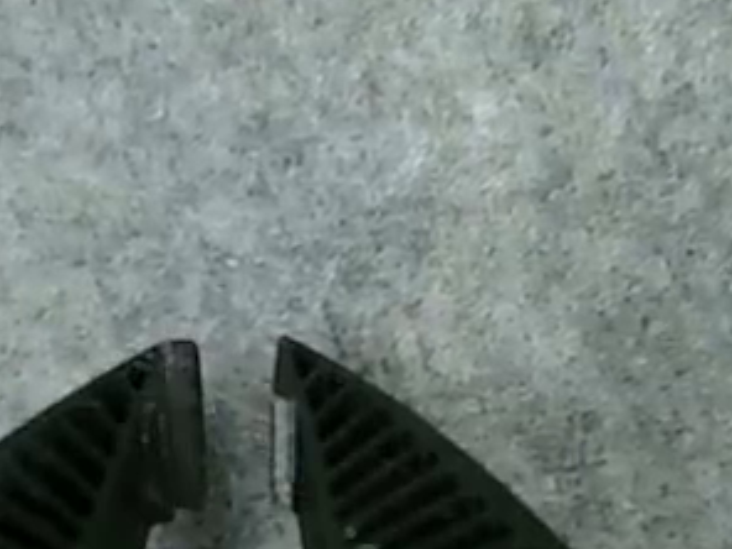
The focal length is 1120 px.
- The spot at x=480, y=332 — depth? Use cm.
- 14.4 centimeters
- Is the spot at x=691, y=233 at less than 30 centimeters from the camera?
- Yes
- What is the distance between the spot at x=681, y=414 and the spot at x=587, y=322, measured point to point? Use cm.
- 1.7 centimeters
